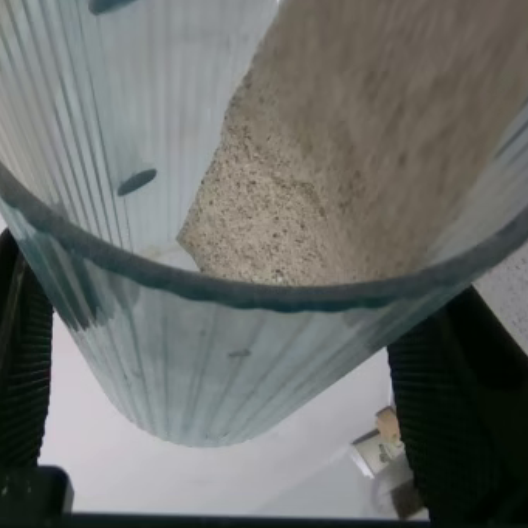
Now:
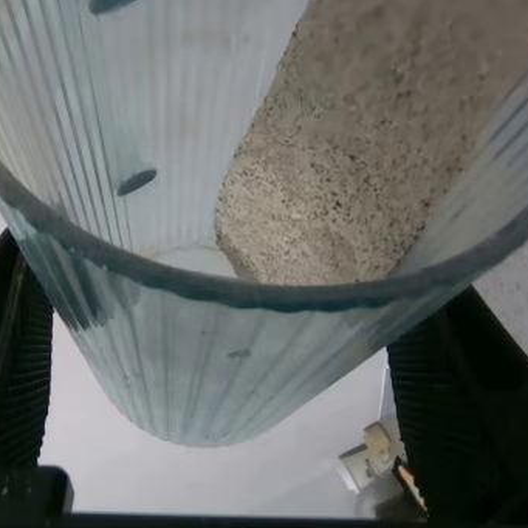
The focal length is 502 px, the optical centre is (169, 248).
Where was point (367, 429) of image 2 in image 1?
[379, 414]
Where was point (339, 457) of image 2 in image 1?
[352, 443]
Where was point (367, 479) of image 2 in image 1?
[382, 464]
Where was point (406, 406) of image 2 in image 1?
on the gripper
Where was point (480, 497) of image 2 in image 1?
on the gripper
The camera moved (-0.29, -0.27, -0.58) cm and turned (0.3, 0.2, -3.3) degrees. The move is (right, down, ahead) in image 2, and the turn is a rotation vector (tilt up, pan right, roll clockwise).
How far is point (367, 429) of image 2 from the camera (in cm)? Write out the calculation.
Same point in image 1: (379, 414)
Lens distortion: small
With the camera's turn undone = (379, 414) rotated by (-0.3, -0.2, 3.3) degrees = (367, 428)
Parallax in y = 428 - 429 = -1 px, too small to triangulate
Estimated depth ≈ 115.8 cm
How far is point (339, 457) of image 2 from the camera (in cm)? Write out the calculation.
Same point in image 1: (352, 443)
Lens distortion: small
With the camera's turn undone = (352, 443) rotated by (-0.3, -0.2, 3.3) degrees = (339, 456)
Parallax in y = 456 - 457 = -1 px, too small to triangulate
Estimated depth ≈ 123.0 cm
